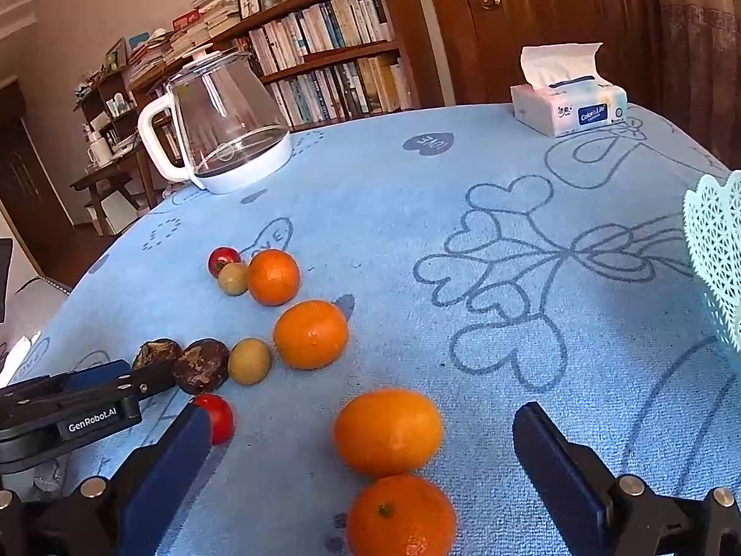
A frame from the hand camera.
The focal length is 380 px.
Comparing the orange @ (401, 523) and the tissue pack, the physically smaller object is the orange.
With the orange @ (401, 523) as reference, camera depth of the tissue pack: farther.
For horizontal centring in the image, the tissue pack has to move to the left.
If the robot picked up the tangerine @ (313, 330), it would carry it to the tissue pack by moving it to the right in the frame.
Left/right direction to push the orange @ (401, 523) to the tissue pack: right.
